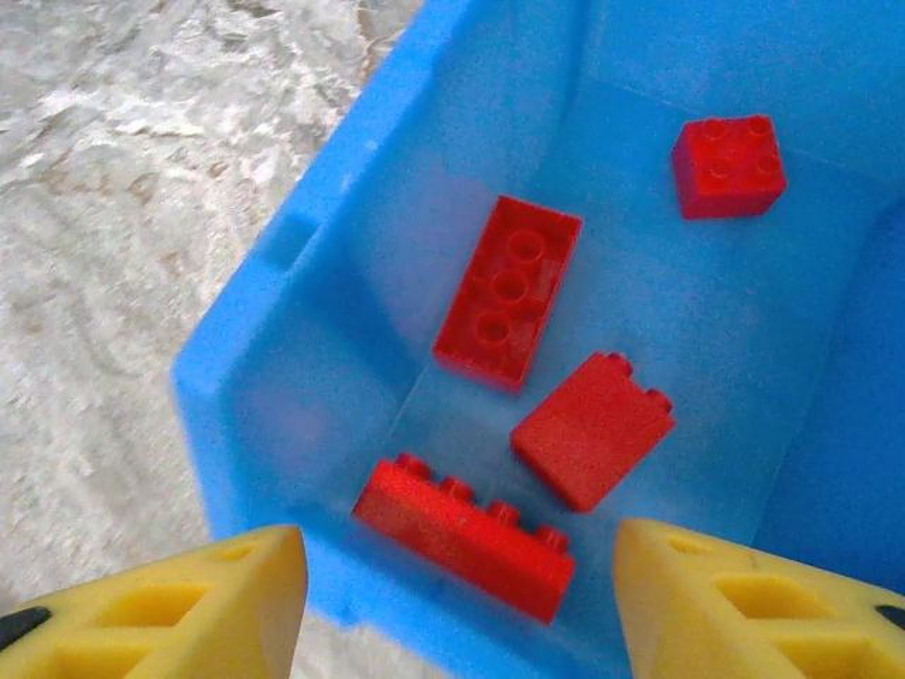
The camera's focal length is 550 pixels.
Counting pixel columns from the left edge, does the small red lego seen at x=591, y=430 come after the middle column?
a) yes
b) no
a
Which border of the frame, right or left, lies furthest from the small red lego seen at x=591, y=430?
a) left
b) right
a
